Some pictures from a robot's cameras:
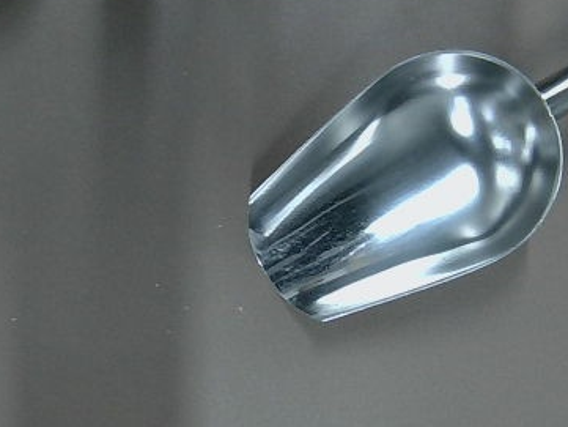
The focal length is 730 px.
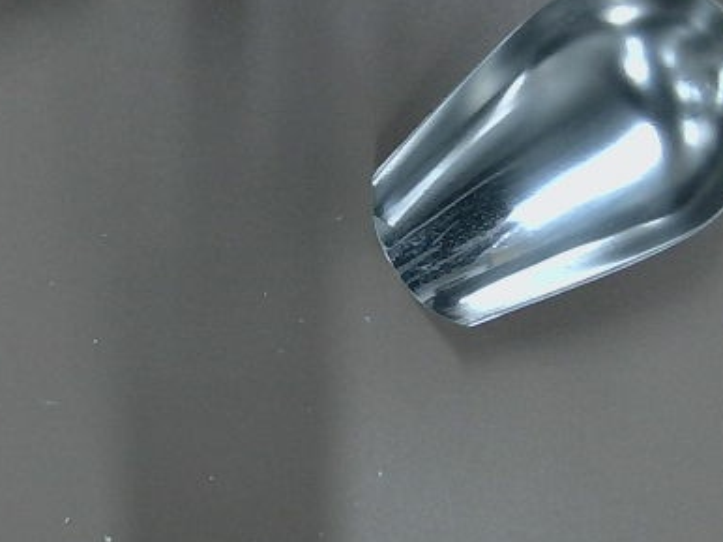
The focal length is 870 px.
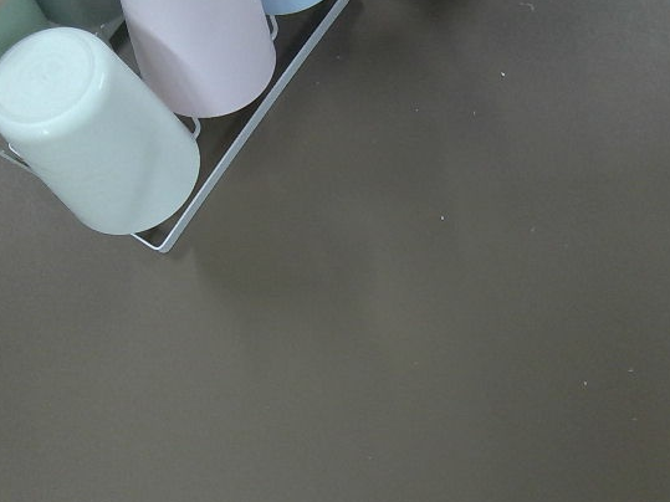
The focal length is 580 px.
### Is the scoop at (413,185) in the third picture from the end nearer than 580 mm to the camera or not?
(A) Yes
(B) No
A

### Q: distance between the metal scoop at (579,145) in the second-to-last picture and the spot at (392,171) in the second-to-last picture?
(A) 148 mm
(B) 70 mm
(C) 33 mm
B

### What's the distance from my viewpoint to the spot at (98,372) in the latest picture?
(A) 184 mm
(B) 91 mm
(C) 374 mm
C

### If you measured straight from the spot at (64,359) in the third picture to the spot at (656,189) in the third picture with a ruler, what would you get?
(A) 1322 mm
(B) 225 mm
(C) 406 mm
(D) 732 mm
C

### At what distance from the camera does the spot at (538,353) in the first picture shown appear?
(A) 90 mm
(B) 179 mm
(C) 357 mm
C

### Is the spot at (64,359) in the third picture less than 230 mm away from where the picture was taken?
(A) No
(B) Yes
A

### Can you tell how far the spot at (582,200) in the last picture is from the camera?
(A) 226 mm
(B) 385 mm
B

